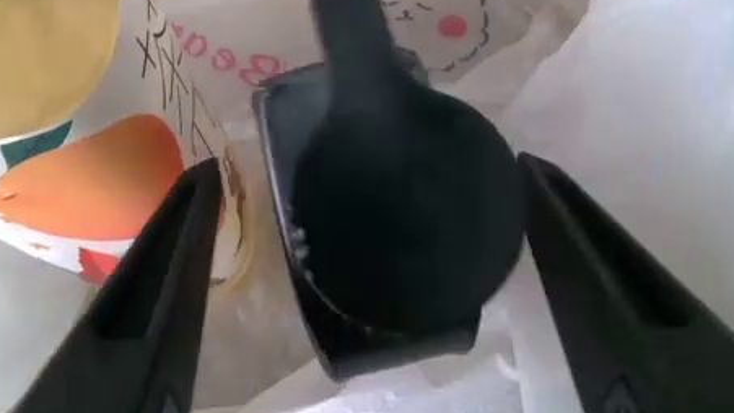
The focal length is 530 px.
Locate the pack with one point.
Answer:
(397, 236)

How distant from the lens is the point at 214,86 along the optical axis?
0.721 ft

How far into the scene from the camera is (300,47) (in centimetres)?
22.3

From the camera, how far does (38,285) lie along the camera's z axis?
179mm

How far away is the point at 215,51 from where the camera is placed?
0.714 ft

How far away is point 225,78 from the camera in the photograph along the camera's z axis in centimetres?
21.9

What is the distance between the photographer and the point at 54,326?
0.587 feet
